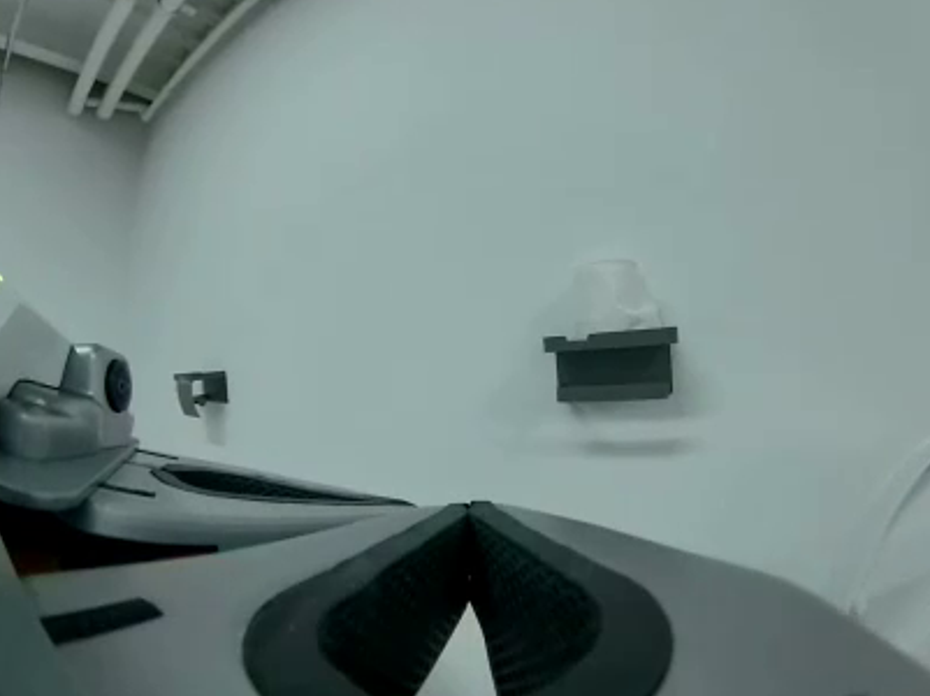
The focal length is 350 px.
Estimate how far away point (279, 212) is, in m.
0.838
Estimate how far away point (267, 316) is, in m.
0.846
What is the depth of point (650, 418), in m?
0.474
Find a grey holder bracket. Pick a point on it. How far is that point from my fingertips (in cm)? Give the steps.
Where the fingertips would meet: pixel (447, 496), depth ≈ 10.7 cm
Grey holder bracket: pixel (608, 367), depth ≈ 49.8 cm
Ahead = object depth − fingertip depth = 49.8 − 10.7 = 39.1 cm
Right of the fingertips ≈ 21.4 cm
Down from the fingertips ≈ 0.0 cm
Distance = √(ahead² + right² + down²) = √(39.1² + 21.4² + 0.0²) = 44.6 cm
